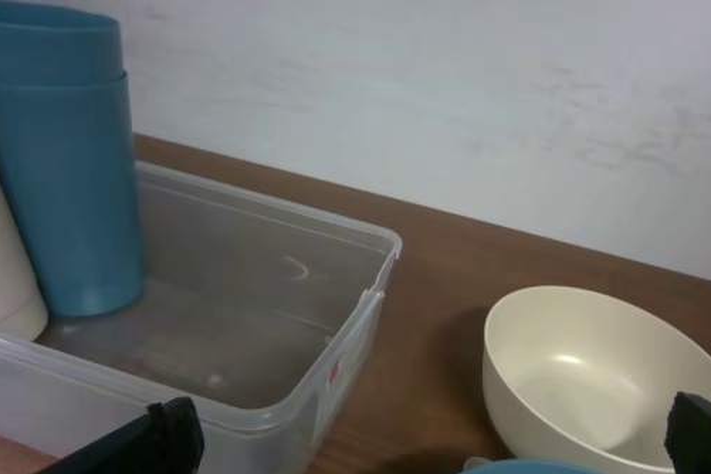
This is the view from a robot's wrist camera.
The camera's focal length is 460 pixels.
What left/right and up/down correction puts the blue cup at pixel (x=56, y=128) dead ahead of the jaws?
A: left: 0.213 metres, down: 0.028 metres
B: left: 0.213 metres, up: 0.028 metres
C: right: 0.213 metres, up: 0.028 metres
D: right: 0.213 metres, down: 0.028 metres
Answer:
B
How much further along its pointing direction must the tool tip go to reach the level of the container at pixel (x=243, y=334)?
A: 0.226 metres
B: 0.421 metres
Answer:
A
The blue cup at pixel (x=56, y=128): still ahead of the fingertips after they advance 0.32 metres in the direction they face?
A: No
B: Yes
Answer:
A
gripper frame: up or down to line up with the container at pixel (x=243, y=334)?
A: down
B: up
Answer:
A
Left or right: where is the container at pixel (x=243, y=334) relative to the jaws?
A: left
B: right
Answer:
A
